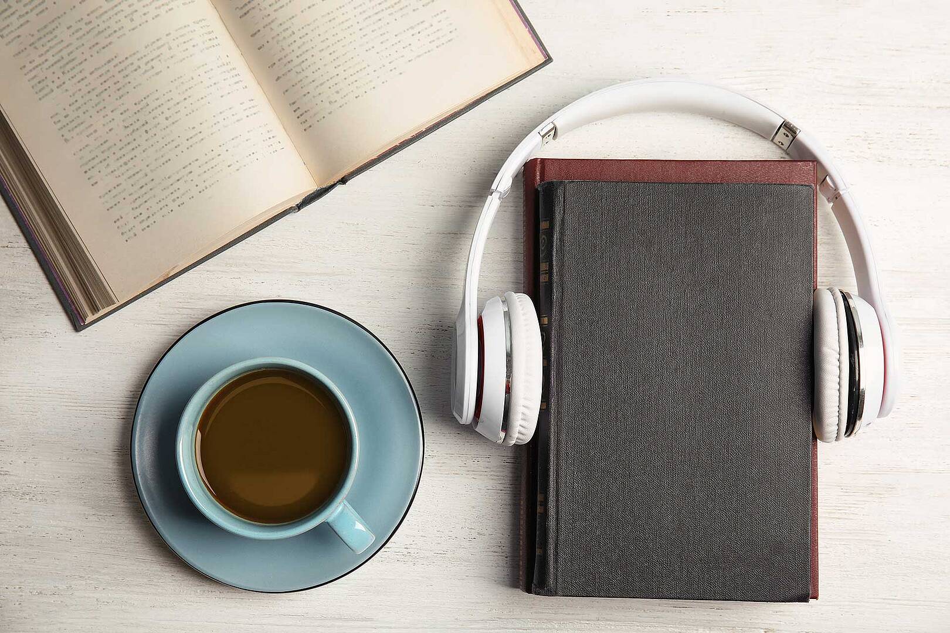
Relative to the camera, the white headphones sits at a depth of 41 centimeters.
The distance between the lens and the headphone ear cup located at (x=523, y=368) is 40 centimeters.
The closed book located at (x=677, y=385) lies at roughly 42 centimeters from the camera.
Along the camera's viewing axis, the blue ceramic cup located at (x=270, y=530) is 40 centimeters out.
